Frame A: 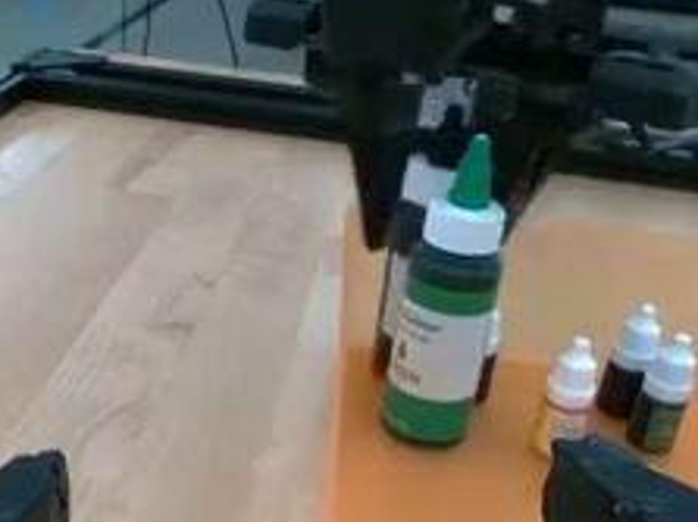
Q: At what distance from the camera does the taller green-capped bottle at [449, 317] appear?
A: 37.8 centimetres
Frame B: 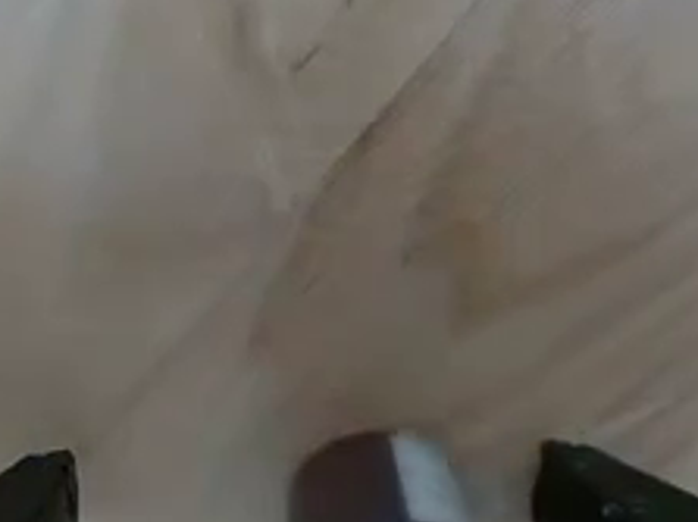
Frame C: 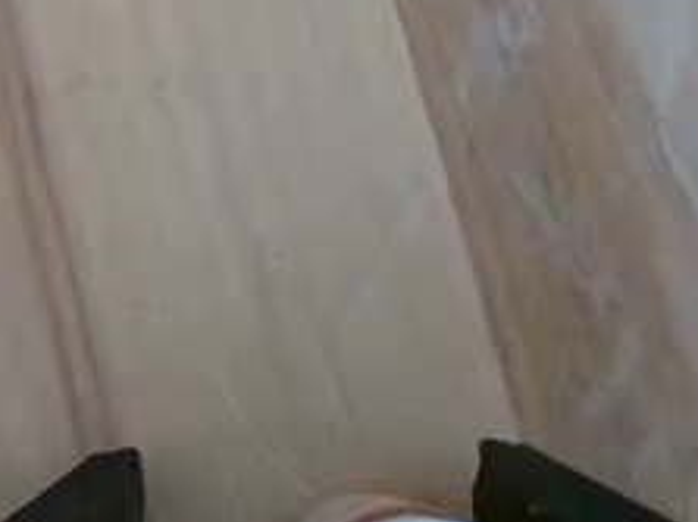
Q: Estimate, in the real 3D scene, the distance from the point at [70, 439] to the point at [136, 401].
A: 0.8 centimetres
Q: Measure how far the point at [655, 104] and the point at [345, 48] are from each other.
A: 3.4 centimetres
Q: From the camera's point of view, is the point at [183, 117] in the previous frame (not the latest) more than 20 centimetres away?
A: no
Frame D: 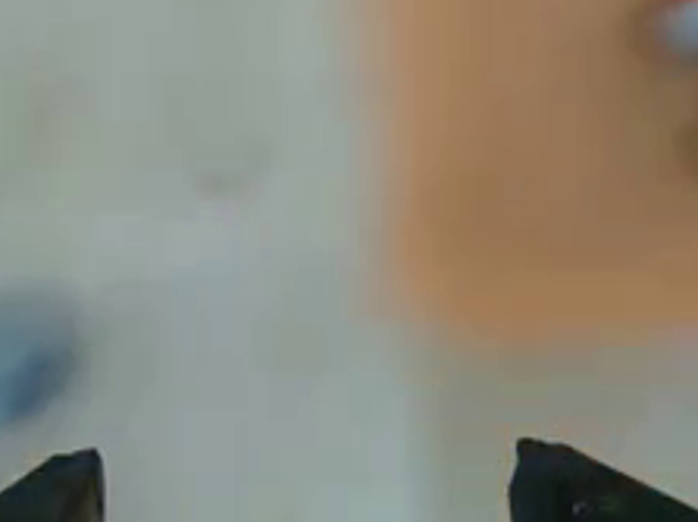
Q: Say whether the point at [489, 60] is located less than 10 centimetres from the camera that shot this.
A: no
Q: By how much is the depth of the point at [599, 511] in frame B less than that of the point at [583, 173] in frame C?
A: 2.1 centimetres
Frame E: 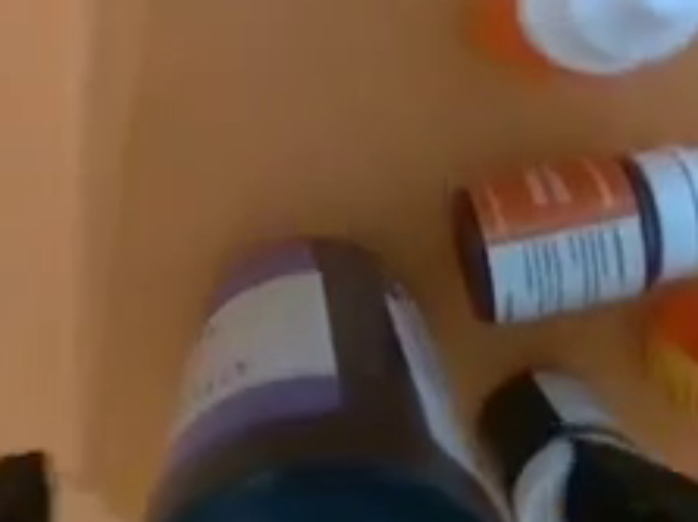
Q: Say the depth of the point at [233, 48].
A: 14.5 centimetres
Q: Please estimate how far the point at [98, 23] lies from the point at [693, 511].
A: 10.0 centimetres
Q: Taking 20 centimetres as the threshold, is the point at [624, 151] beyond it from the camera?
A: no
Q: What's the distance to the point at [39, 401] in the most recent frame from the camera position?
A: 15.7 centimetres
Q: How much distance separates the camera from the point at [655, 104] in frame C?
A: 11.5 centimetres
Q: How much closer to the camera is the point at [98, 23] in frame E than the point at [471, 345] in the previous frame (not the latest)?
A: 10.9 centimetres
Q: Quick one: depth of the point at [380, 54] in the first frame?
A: 34.5 centimetres
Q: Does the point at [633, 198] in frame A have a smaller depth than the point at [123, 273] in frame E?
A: no
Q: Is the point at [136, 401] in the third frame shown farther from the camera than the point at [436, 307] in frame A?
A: no
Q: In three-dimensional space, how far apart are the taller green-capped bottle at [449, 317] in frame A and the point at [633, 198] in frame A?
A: 37.7 centimetres
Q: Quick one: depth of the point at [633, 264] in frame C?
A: 11.2 centimetres
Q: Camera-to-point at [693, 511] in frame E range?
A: 8.8 centimetres
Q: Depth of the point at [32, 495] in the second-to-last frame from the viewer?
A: 8.7 centimetres
